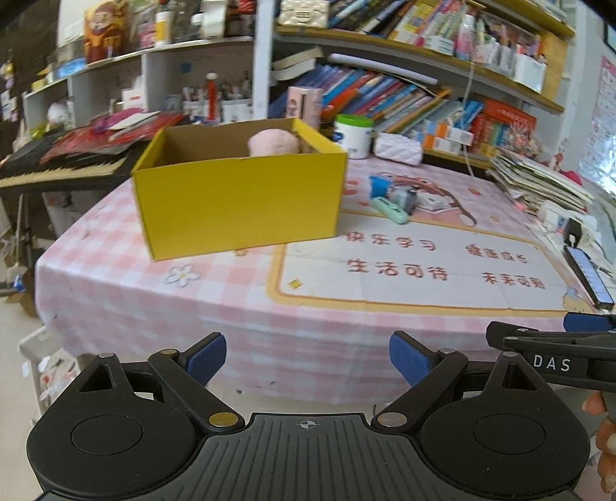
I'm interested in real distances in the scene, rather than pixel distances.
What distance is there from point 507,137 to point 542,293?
0.625 m

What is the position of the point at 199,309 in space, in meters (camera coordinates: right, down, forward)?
(-0.116, 0.046, 0.286)

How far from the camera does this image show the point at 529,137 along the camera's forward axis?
2.199 feet

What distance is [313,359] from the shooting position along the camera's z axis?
31.6cm

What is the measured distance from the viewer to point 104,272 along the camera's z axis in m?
0.292

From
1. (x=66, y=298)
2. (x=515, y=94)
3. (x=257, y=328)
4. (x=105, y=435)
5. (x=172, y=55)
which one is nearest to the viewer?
(x=105, y=435)

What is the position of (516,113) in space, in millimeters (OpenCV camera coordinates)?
(681, -500, 665)

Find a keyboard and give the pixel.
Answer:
[57, 169]

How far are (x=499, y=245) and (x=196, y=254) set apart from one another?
1.582 ft

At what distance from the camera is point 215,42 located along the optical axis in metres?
0.616

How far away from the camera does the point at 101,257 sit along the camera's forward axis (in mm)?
311

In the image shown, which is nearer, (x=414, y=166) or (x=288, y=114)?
(x=288, y=114)

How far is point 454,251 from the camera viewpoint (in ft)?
1.291

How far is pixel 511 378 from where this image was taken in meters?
0.075

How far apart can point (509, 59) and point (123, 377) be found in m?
0.967

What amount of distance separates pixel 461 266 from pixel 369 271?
14.6 centimetres

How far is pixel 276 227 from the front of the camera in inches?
13.60

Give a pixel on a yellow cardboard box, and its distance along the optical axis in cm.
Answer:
(239, 200), 30.6 cm

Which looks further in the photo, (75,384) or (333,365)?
(333,365)
